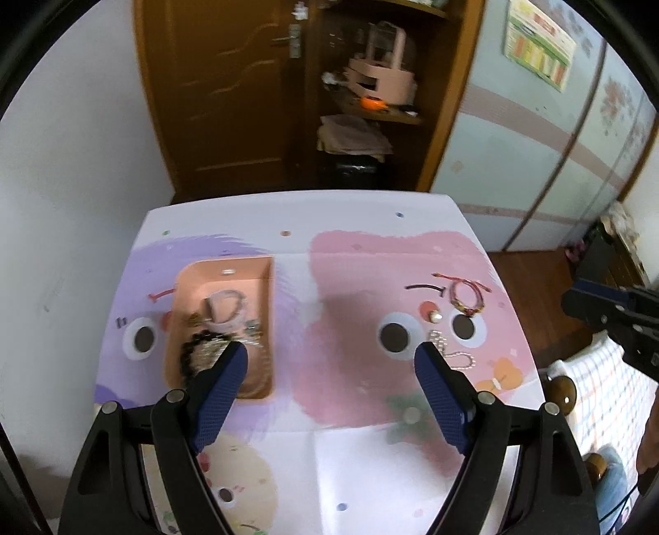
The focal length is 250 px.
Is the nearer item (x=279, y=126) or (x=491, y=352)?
(x=491, y=352)

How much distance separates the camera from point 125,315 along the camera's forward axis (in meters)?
0.30

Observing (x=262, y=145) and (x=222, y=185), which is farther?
(x=222, y=185)

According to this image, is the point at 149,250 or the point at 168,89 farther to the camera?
the point at 168,89

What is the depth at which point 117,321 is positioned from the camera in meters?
0.29

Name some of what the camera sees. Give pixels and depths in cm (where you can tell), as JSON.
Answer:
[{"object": "brown door", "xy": [230, 95], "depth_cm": 97.1}, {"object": "pink box", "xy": [382, 78], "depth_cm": 63.5}, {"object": "silver bead chain", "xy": [452, 356]}, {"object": "pearl stud", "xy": [435, 317], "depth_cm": 33.1}, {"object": "red cord bracelet", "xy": [465, 294]}, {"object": "pink tray", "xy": [266, 288]}]

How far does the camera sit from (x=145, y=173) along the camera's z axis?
97.7cm

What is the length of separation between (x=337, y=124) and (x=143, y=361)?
1213 millimetres

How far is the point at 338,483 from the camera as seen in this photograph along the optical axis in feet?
0.68

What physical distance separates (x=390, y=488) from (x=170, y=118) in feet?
5.36

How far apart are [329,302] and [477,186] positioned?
0.95 m

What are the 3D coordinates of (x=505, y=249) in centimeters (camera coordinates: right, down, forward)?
(115.1, -19.7, 134.1)

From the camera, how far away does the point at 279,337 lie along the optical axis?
1.003 feet

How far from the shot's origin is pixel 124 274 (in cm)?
34.0

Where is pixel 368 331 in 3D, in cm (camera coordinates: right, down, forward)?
(5.2, 6.6, 31.8)

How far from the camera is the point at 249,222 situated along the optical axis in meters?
0.42

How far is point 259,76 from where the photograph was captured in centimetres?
92.0

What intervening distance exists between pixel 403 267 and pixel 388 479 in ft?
0.98
